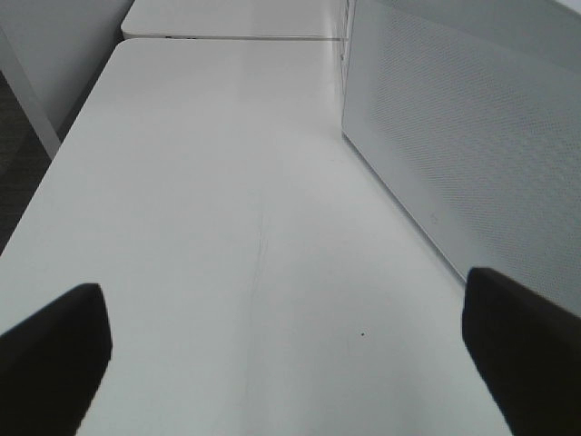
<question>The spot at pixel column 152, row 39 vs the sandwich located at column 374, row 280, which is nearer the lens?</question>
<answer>Not in this picture</answer>
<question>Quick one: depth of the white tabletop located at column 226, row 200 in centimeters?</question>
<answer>49.1 centimeters</answer>
